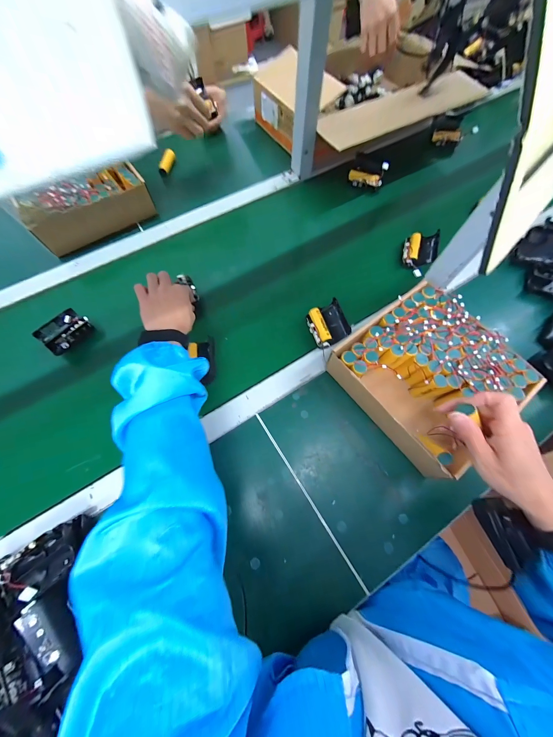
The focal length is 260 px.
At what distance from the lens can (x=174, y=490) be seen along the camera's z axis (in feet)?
0.79

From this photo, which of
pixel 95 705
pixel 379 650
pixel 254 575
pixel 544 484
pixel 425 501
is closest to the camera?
pixel 95 705

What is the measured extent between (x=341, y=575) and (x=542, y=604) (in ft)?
0.70

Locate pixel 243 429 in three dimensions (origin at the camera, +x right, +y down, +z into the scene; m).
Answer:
(-0.055, 0.100, 0.430)

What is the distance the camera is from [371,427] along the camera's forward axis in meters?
0.43

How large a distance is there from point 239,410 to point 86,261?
1.506 feet

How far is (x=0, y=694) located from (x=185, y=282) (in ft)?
1.92

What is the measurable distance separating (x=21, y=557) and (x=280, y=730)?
1.199 feet

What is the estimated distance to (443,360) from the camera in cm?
39.4

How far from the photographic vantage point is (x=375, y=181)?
62.9cm

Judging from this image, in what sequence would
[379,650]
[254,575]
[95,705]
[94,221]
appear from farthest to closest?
[94,221]
[254,575]
[379,650]
[95,705]

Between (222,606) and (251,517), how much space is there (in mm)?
162

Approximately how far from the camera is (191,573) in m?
0.21

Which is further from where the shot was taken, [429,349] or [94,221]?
[94,221]

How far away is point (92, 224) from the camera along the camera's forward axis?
0.50m

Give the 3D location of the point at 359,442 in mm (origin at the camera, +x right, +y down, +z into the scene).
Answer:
(136, 122, 428)

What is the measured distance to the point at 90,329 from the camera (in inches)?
18.98

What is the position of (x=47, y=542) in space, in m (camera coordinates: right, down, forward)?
(-0.302, 0.229, 0.344)

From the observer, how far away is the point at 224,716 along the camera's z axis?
0.16 meters

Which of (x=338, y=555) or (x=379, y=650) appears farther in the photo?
(x=338, y=555)

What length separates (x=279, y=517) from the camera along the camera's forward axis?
39.2cm

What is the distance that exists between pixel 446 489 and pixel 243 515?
1.015ft

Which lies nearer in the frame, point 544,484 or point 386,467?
point 544,484
